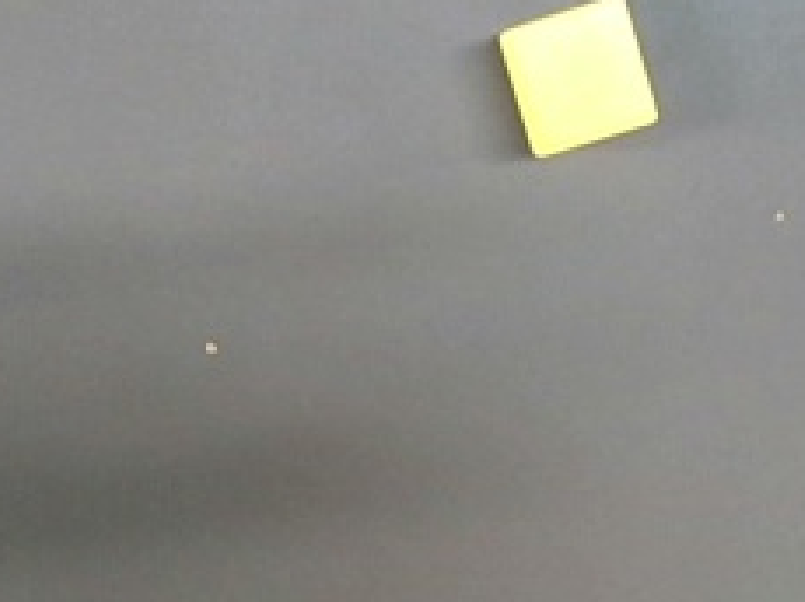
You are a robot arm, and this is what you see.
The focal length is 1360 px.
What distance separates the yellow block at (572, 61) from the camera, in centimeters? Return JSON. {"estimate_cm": 50.1}
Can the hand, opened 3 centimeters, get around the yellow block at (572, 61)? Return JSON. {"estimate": false}
